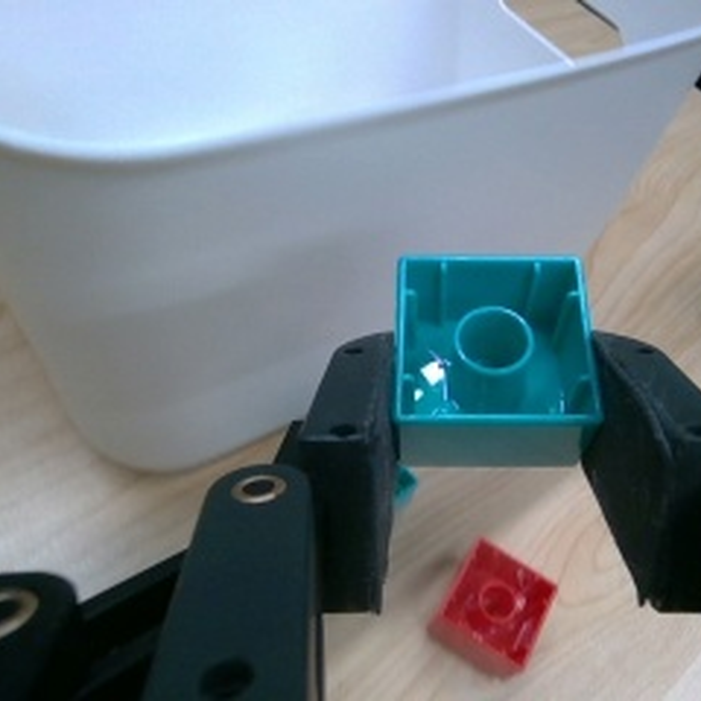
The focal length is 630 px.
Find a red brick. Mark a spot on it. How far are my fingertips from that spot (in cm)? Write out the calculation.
Where the fingertips would meet: at (488, 387), depth ≈ 11.2 cm
Red brick: at (492, 603), depth ≈ 21.1 cm
Ahead = object depth - fingertip depth = 21.1 - 11.2 = 9.9 cm
Right of the fingertips ≈ 1.1 cm
Down from the fingertips ≈ 7.8 cm
Straight-line distance = √(ahead² + right² + down²) = √(9.9² + 1.1² + 7.8²) = 12.7 cm
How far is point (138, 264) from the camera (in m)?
0.130
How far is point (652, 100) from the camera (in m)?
0.213
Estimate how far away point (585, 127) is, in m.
0.196
